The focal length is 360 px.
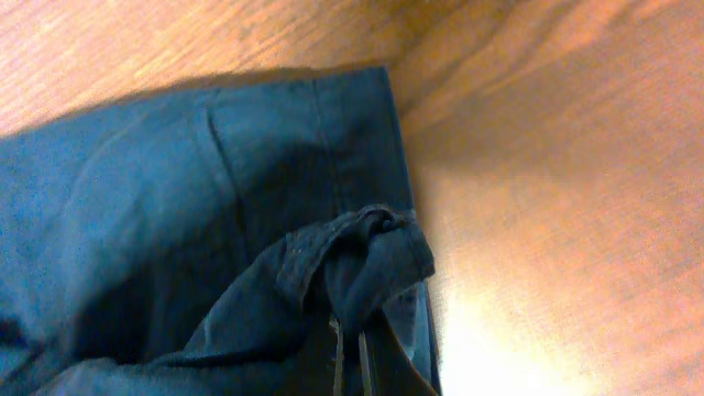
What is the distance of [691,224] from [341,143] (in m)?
0.173

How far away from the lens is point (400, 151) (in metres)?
0.192

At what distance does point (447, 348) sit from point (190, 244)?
15.8 centimetres

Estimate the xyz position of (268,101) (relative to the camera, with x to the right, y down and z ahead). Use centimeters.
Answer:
(-4.6, -5.5, 20.6)

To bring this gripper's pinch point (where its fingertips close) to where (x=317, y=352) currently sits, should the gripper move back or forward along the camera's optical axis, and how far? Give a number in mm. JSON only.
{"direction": "back", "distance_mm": 26}

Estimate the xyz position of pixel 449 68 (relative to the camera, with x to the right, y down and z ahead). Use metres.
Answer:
(0.053, -0.068, 0.189)

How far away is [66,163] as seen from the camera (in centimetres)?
23.5

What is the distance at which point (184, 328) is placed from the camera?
0.215 metres

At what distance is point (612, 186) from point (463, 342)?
108mm

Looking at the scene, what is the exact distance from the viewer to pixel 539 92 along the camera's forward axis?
180 millimetres

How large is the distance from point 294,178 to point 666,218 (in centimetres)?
18.7

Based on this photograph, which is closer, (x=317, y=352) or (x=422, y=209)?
(x=317, y=352)

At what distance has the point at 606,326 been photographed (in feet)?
0.573

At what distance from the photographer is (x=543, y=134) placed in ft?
0.590

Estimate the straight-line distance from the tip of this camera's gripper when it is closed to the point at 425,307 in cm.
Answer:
10.7

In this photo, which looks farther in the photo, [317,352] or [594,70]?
[594,70]

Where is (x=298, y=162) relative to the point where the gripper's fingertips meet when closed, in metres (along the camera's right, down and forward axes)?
(-0.028, -0.054, 0.106)

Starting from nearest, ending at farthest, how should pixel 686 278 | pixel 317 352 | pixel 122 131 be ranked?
pixel 317 352, pixel 686 278, pixel 122 131

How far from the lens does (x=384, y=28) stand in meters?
0.196

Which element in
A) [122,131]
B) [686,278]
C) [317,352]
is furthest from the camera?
[122,131]

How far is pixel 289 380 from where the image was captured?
0.059 meters

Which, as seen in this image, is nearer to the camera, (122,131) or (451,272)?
(451,272)

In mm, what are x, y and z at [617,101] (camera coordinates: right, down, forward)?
(131, -46, 173)

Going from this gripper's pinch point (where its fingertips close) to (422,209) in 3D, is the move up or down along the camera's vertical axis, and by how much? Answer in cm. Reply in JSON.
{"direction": "up", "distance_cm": 2.8}

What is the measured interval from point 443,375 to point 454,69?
0.537 ft

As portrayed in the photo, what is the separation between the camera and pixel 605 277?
0.572 feet

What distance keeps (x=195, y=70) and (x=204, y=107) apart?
1.07 inches
